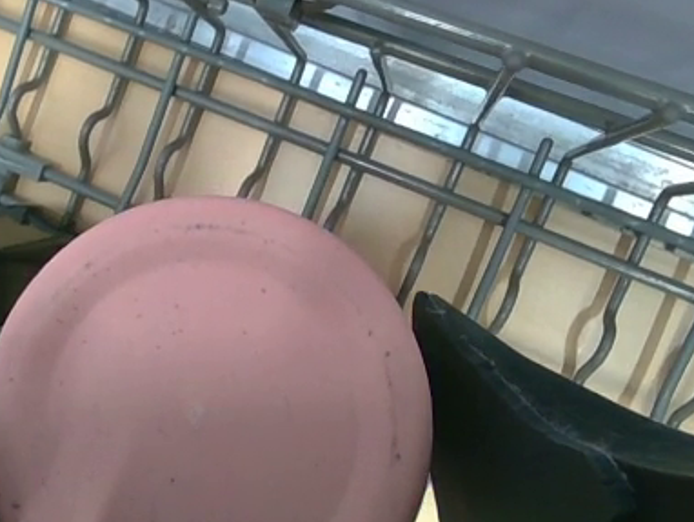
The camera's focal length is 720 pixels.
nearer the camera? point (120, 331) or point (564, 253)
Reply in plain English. Point (120, 331).
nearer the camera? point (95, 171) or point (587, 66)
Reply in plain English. Point (587, 66).
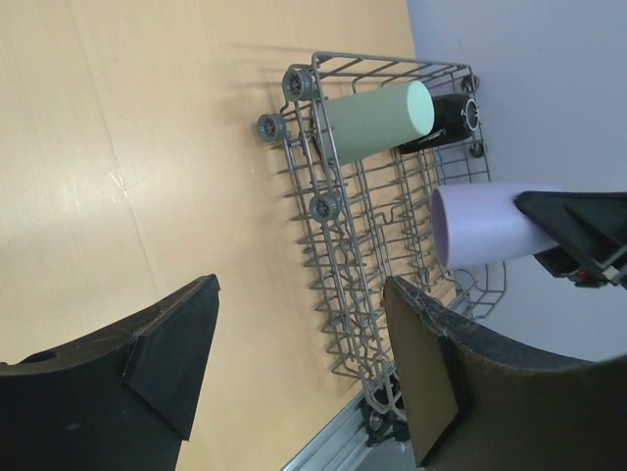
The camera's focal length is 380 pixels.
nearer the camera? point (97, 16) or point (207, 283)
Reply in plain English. Point (207, 283).
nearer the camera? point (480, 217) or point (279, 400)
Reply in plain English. Point (480, 217).
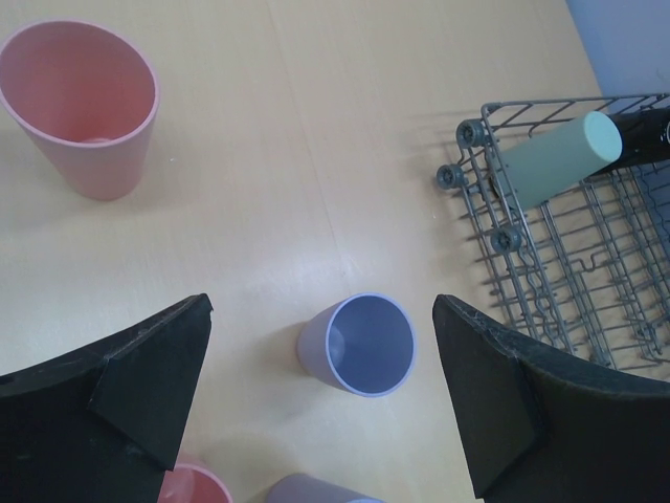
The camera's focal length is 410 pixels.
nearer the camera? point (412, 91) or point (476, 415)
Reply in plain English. Point (476, 415).
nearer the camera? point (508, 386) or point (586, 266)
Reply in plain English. Point (508, 386).
